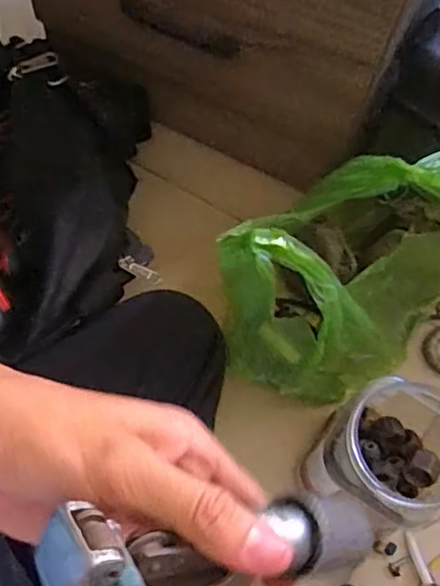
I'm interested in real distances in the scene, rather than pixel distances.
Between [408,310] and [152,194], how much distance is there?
33.3 centimetres

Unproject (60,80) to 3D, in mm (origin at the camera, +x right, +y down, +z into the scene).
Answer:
(-151, -198, 585)

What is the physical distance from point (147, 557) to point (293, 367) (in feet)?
1.415

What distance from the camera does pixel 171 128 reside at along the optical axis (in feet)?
2.584

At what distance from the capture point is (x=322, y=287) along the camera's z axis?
0.489 metres

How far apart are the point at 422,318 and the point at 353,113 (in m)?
0.237

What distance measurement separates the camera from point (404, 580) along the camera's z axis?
59.0cm

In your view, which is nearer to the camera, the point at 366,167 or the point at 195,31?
the point at 366,167

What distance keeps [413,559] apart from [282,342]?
260 millimetres

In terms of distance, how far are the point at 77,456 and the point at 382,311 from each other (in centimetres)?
51.8

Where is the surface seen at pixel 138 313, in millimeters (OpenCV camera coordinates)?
(-78, 20, 570)

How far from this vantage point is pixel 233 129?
722mm

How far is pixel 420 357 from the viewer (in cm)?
69.9

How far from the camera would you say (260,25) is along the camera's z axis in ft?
1.949

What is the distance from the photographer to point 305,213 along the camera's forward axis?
0.582m

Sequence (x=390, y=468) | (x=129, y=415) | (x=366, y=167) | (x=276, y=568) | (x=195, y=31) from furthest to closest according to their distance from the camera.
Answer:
1. (x=195, y=31)
2. (x=390, y=468)
3. (x=366, y=167)
4. (x=129, y=415)
5. (x=276, y=568)

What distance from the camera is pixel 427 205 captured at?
2.195ft

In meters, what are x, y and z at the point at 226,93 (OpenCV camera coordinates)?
(0.005, -0.210, 0.678)

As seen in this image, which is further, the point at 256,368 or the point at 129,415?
the point at 256,368

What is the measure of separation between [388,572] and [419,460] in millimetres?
125

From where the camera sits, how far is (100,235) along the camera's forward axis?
0.523m

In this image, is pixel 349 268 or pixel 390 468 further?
pixel 349 268

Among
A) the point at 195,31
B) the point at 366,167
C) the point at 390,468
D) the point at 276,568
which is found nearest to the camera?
the point at 276,568
